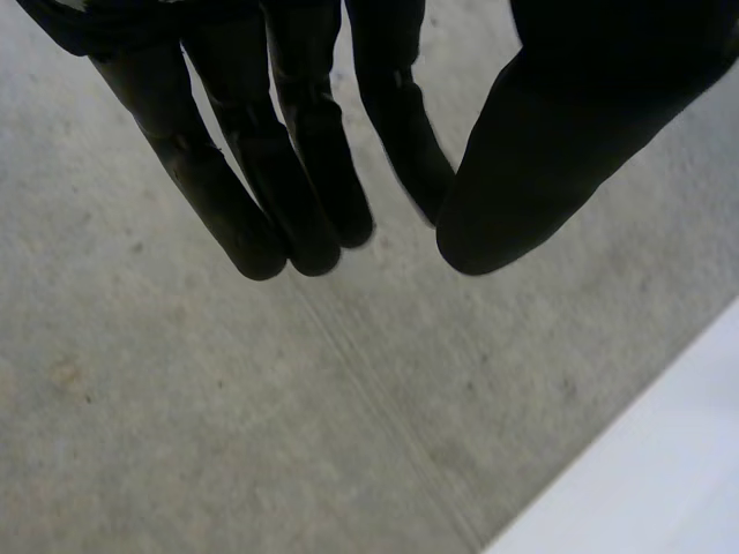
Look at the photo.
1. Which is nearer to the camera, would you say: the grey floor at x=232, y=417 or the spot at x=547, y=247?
Pretty sure it's the grey floor at x=232, y=417.
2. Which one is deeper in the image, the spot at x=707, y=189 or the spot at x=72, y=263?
The spot at x=707, y=189 is further away.
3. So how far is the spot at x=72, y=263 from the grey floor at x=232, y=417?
They're about 23.0 cm apart.
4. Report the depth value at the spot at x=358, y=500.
It's roughly 48.7 cm from the lens.
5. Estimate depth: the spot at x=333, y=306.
52.5 cm or so.
